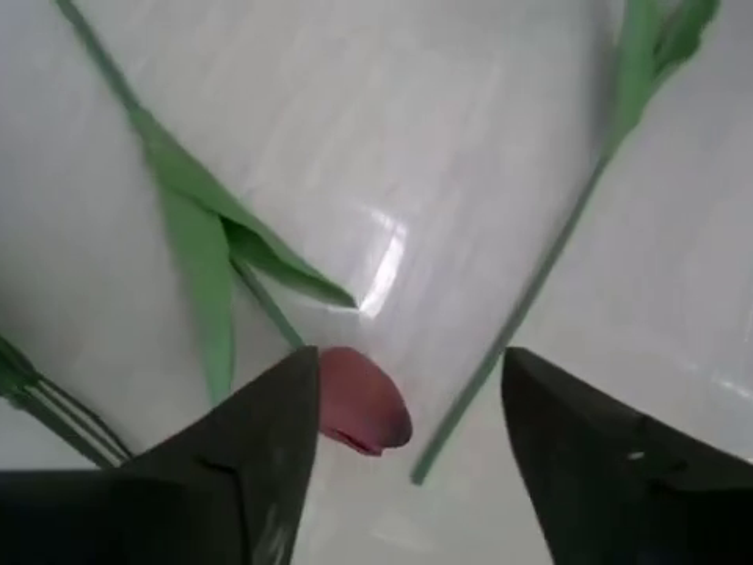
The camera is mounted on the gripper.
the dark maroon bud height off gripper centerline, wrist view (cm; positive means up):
-5
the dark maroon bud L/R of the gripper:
left
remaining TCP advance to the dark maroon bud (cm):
6
